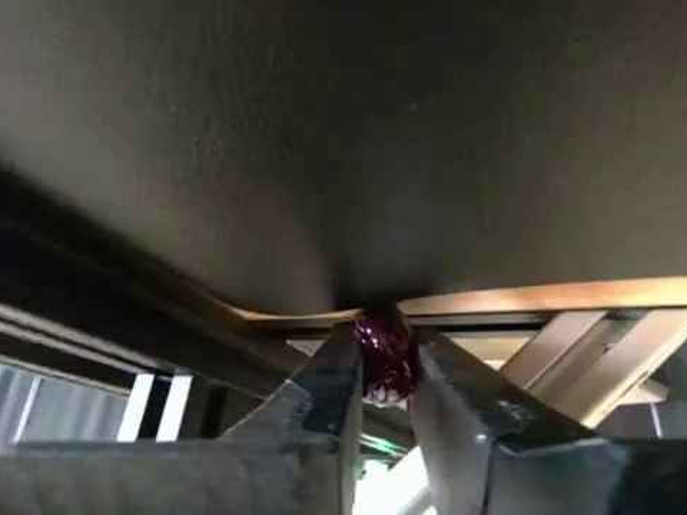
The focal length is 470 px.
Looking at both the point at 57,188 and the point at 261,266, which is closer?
the point at 57,188

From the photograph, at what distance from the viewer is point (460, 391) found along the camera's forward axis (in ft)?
0.23

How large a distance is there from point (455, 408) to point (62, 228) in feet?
0.23

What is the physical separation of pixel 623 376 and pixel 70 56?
0.333 ft

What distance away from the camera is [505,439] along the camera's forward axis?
0.06m

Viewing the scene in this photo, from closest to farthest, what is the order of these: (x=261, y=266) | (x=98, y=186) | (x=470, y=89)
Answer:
(x=470, y=89) < (x=98, y=186) < (x=261, y=266)

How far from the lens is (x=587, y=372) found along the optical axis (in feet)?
0.30

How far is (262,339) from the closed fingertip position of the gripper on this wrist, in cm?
3.5

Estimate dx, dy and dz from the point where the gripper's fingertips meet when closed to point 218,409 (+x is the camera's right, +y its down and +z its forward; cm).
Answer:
(-4.2, 1.8, 0.8)

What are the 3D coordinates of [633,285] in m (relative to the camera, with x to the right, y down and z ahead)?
(0.051, 0.005, 0.082)

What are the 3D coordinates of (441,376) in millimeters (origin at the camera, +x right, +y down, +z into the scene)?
(16, 20, 77)

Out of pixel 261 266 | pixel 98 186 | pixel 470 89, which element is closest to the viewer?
pixel 470 89

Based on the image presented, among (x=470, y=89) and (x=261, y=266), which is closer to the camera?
(x=470, y=89)

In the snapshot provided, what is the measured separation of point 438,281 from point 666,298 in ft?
0.14

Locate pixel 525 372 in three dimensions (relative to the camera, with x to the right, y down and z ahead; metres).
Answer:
(0.038, 0.024, 0.097)

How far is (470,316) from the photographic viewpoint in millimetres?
105

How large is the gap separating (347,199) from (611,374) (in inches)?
2.59

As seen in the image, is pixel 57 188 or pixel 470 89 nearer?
pixel 470 89

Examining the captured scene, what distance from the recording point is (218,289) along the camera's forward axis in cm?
10.0

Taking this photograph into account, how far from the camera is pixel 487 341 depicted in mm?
112

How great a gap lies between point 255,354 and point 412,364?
0.150ft

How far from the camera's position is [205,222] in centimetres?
7.4

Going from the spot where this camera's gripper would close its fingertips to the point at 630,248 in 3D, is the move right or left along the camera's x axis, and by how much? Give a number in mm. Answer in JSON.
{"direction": "right", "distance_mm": 33}

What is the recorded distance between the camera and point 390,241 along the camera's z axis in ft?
0.24

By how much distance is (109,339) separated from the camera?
3.47 inches

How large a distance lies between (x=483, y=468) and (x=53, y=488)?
5.0 cm
